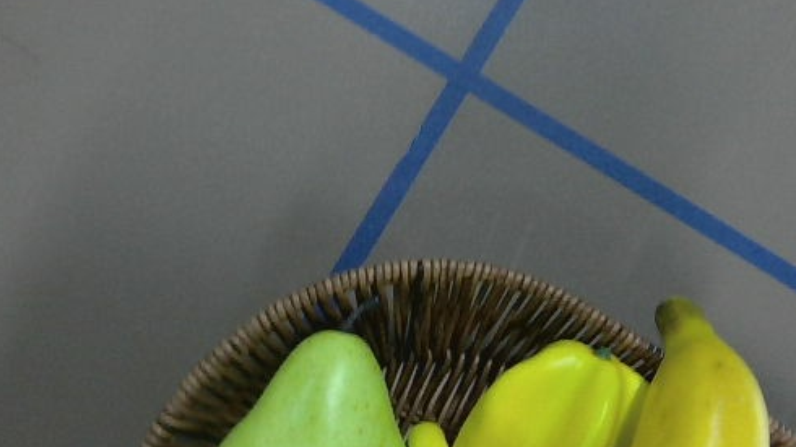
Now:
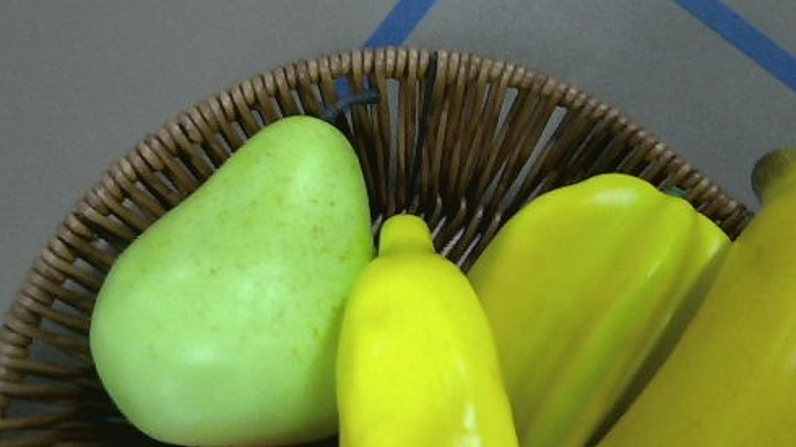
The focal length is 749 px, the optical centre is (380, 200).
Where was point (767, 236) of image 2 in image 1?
[669, 401]
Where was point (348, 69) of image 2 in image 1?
[356, 285]
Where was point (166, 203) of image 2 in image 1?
[227, 400]
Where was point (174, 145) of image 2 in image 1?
[228, 358]
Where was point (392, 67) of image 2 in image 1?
[389, 279]
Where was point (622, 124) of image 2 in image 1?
[566, 300]
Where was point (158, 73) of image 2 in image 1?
[194, 275]
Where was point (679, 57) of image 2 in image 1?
[601, 213]
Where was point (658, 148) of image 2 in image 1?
[594, 316]
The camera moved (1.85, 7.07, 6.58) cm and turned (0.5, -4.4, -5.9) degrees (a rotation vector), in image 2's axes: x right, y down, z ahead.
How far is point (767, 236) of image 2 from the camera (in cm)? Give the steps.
Match in image 1: (669, 401)
Lens distortion: small
Without the rotation = (669, 401) rotated by (-0.5, 4.4, 5.9) degrees = (714, 447)
Shift in y = 447 - 236 = 211 px
Pixels from centre = 447 - 200 = 247 px
Depth = (focal length · move down - pixels from centre · move ahead) / shift = (749 · 7.07 - 247 · 6.58) / 211 = (5295.43 - 1625.26) / 211 = 3670.17 / 211 = 17.4 cm
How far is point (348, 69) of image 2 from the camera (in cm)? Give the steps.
Match in image 1: (356, 285)
Lens distortion: small
Without the rotation = (356, 285) rotated by (-0.5, 4.4, 5.9) degrees = (404, 292)
Shift in y = 292 - 69 = 223 px
Pixels from centre = 292 - 200 = 92 px
Depth = (focal length · move down - pixels from centre · move ahead) / shift = (749 · 7.07 - 92 · 6.58) / 223 = (5295.43 - 605.36) / 223 = 4690.07 / 223 = 21.0 cm
